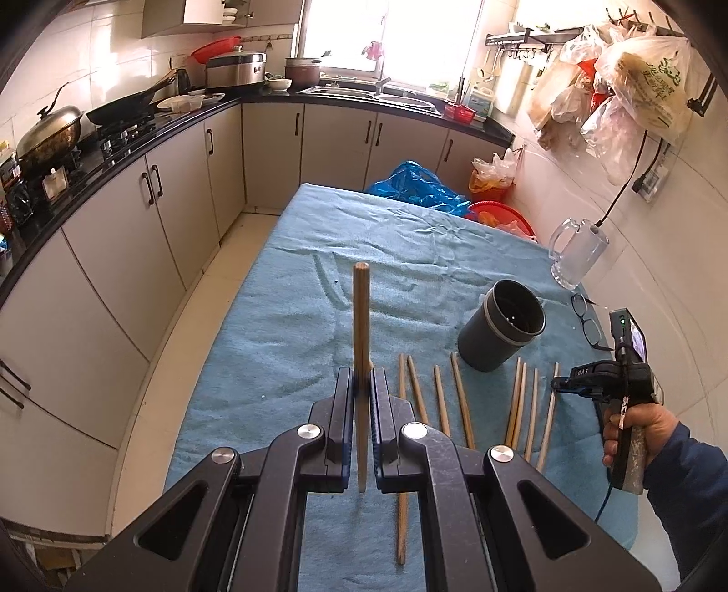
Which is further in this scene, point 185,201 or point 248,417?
point 185,201

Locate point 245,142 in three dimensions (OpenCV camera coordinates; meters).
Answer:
(-0.653, -0.902, 1.285)

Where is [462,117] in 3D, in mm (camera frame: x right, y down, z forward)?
(529, -981, 1172)

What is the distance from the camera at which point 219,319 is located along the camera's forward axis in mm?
1141

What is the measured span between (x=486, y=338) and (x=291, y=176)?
4.878ft

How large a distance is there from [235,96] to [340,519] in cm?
164.2

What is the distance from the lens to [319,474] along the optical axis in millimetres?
67

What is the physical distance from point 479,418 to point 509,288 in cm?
16.6

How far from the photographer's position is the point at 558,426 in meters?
0.301

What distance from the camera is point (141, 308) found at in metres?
0.794

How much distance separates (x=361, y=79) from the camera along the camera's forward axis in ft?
4.744

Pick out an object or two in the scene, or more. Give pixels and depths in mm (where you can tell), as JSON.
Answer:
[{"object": "blue cloth", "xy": [296, 319], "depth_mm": 347}, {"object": "glass mug", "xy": [576, 253]}, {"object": "wooden chopstick", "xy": [362, 319], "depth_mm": 110}, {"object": "dark grey holder cup", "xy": [501, 326], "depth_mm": 283}]

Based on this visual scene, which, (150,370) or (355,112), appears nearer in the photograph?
(150,370)

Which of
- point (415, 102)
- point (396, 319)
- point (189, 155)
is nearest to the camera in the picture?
point (396, 319)

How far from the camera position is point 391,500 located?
0.746 feet

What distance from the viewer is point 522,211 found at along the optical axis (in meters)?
1.057

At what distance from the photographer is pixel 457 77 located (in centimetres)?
131.4

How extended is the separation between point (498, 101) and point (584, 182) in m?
0.971
